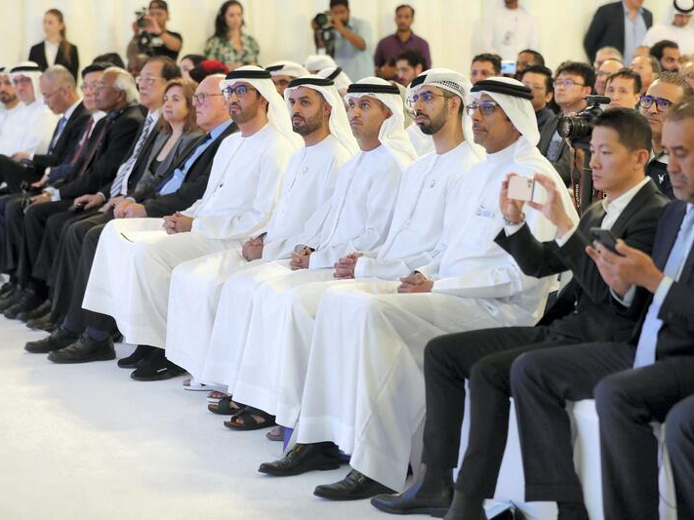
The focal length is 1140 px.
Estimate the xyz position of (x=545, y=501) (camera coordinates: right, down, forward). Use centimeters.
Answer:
(57, 70, 329)

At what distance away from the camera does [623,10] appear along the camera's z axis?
11059 mm

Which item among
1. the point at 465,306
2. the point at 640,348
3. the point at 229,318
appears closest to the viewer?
the point at 640,348

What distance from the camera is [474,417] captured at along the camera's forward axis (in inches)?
133

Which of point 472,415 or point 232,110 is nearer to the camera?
point 472,415

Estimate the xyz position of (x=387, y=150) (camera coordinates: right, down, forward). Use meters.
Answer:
(0.17, -0.47, 4.86)

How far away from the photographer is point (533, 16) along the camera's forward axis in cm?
1112

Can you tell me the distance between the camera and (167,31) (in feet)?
35.4

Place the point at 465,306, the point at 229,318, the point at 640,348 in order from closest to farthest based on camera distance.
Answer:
the point at 640,348
the point at 465,306
the point at 229,318

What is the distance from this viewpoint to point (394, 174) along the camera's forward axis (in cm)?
480

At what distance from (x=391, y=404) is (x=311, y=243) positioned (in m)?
1.46

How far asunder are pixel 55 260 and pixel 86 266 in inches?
23.3

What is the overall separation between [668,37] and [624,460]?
7.51 m

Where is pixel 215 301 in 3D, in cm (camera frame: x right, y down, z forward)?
(-59, 19, 509)

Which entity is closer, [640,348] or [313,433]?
[640,348]

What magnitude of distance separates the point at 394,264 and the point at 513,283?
2.08ft

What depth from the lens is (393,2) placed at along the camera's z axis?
1166 centimetres

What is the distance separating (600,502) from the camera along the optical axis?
3.17 metres

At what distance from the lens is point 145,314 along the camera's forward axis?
554 cm

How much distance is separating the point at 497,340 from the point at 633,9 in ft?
26.7

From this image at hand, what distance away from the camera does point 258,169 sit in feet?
18.5

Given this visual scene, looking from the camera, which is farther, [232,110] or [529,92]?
[232,110]

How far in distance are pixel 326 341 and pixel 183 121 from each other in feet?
8.95
